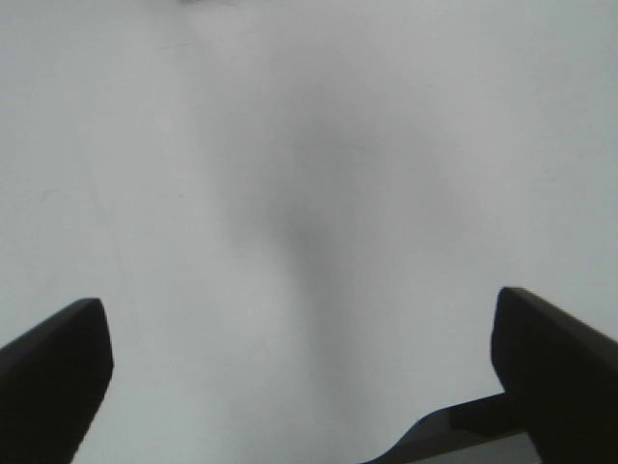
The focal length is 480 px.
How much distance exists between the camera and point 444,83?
13.03 inches

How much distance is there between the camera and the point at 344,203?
334 mm

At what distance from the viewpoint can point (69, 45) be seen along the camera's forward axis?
0.327m

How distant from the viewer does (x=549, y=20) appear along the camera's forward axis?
330 millimetres

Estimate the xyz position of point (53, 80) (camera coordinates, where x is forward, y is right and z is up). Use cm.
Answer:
(32.7, -17.3, 8.9)

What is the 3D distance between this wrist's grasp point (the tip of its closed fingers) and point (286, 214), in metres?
0.216

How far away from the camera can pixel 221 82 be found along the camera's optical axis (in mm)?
329

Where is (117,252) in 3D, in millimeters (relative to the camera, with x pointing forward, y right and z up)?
(333, -132, -29)

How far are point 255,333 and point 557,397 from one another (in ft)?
0.854

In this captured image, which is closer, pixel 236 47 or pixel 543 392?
pixel 543 392

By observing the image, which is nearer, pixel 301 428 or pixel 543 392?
pixel 543 392

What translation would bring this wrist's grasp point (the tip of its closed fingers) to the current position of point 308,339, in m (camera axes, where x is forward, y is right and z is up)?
(0.217, 0.001, -0.059)

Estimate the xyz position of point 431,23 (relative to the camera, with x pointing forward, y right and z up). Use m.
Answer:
(0.329, 0.085, 0.128)

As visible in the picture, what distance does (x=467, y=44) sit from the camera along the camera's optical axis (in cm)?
33.0

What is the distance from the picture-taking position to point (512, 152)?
33.4 cm

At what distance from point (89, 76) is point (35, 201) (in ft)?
0.306

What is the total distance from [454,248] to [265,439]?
19.0cm

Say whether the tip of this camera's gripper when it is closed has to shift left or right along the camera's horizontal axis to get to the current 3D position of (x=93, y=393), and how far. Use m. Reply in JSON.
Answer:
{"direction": "left", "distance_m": 0.049}

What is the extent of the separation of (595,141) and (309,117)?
0.199 m

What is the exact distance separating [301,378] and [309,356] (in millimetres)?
17

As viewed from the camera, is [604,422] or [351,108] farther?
[351,108]

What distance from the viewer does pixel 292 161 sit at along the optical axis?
1.091 feet

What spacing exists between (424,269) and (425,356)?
62 millimetres

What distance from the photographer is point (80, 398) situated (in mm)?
106

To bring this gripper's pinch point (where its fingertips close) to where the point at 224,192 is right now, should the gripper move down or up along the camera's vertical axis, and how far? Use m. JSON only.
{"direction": "up", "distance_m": 0.044}
